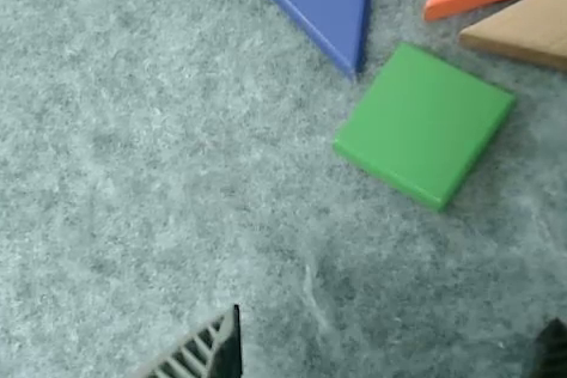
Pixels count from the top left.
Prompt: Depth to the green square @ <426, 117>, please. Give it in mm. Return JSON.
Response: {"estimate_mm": 143}

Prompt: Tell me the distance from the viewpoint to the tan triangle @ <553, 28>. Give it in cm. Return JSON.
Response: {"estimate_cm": 14.0}

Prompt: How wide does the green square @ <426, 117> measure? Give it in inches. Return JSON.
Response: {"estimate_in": 1.3}

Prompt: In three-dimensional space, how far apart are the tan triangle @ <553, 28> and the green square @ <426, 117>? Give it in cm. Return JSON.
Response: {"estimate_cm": 3.9}

